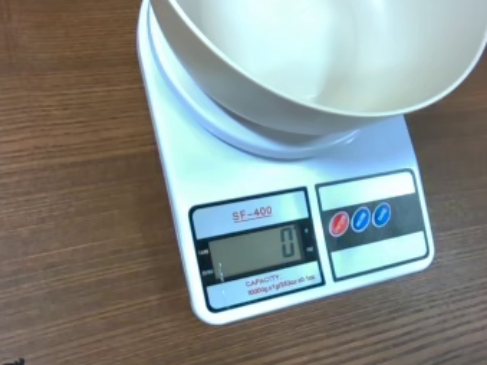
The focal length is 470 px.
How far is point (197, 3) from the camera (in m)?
0.238
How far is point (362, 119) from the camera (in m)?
0.186
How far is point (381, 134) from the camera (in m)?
0.280
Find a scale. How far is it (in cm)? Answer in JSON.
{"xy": [300, 206], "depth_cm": 25.7}
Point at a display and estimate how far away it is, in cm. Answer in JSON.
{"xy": [265, 249], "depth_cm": 24.8}
